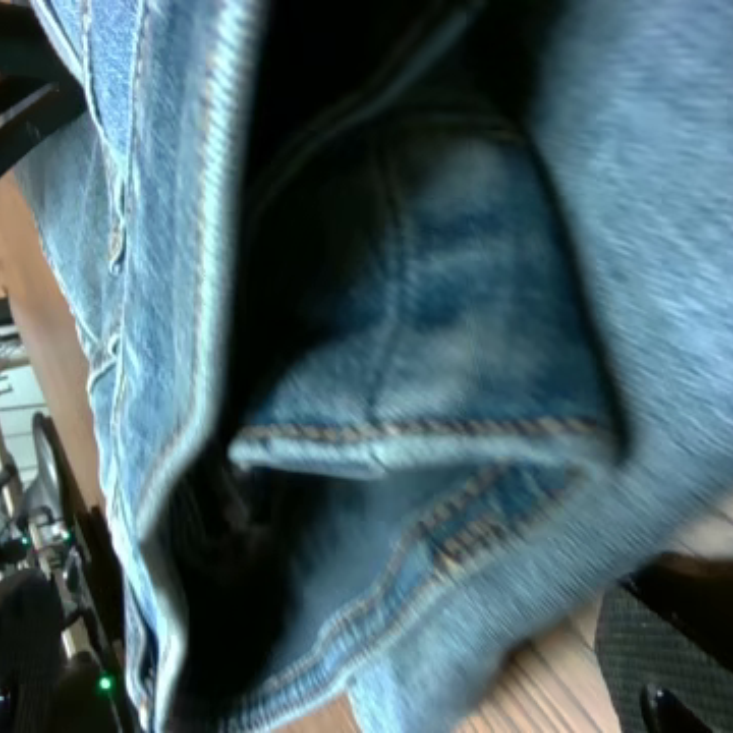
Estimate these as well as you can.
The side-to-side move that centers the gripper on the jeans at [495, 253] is 1.7 cm to the right.
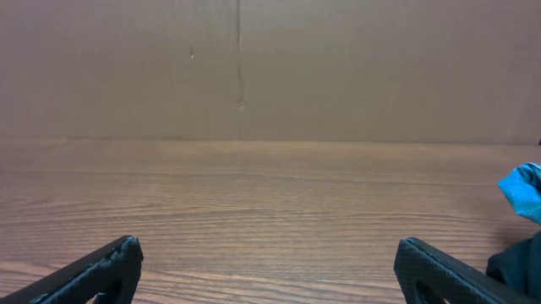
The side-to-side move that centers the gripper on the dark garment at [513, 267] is 21.6 cm to the right.
